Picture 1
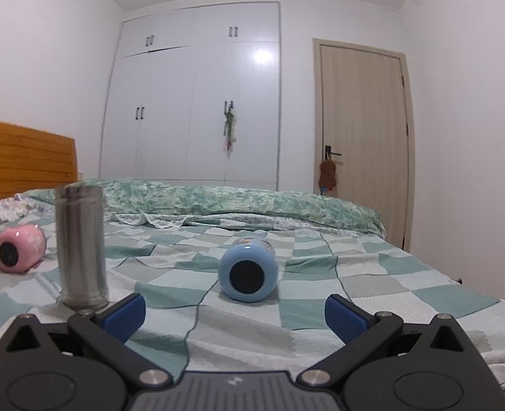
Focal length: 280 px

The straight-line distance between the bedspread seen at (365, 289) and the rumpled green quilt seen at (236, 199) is 2.6 ft.
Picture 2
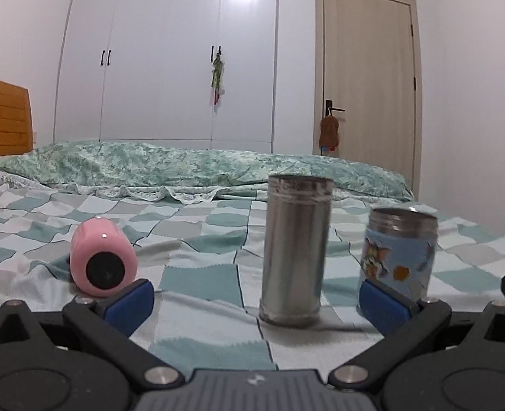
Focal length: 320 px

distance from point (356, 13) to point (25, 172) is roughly 8.2 ft
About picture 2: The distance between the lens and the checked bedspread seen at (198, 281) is 1.3 ft.
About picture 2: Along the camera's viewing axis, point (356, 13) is 7.2 ft out.
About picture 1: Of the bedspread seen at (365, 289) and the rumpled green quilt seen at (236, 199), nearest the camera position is the bedspread.
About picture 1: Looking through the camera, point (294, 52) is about 7.3 ft away.
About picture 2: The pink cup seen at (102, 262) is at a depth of 1.1 ft.
